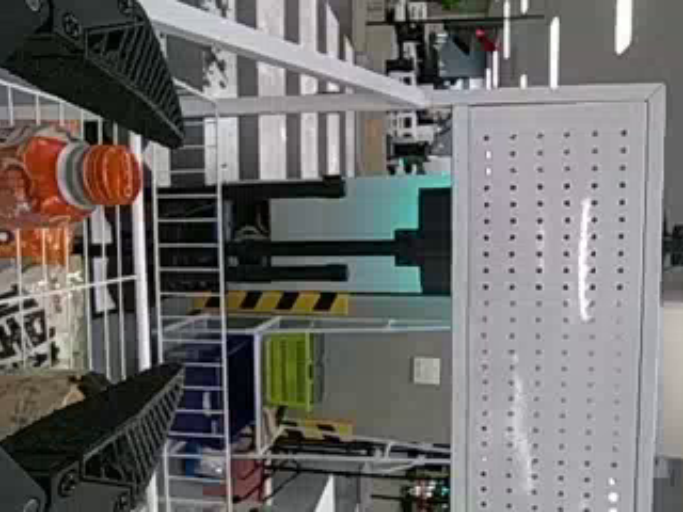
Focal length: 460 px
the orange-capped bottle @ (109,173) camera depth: 28 centimetres.
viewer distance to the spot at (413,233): 135 centimetres.
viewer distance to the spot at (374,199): 214 centimetres.
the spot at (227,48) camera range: 29 centimetres.
